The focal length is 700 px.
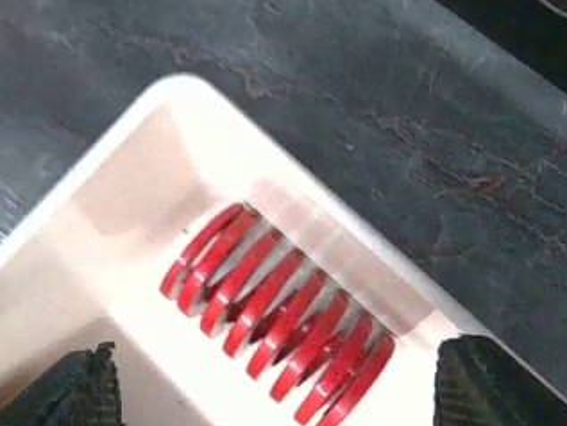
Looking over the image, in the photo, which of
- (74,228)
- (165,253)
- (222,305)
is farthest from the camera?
(165,253)

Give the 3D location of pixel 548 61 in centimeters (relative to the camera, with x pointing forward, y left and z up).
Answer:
(18.3, -7.0, 4.0)

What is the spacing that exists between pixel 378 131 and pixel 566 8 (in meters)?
0.060

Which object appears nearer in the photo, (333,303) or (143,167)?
(143,167)

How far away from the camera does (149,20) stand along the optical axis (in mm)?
202

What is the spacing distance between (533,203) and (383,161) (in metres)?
0.042

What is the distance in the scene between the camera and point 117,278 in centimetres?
16.8

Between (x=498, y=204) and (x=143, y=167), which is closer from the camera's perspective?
(x=143, y=167)

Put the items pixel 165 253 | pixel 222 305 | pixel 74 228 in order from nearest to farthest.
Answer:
pixel 74 228 → pixel 222 305 → pixel 165 253

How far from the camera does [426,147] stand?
19.4 centimetres

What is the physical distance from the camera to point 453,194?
19.2cm

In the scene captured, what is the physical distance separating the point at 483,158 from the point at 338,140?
40 mm

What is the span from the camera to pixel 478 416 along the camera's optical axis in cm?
7.8

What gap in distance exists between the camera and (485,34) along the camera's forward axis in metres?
0.195

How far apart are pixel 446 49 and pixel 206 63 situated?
69 mm

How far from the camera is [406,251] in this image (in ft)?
0.625

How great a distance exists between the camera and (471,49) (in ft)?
0.651

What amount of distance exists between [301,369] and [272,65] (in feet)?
0.290

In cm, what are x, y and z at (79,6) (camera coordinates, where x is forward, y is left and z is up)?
(20.3, 6.2, 6.2)

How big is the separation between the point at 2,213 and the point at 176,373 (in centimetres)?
6.7

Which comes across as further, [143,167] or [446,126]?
[446,126]

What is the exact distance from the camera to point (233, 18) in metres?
0.201

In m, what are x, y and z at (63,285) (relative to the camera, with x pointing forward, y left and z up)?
(0.145, 0.046, -0.015)
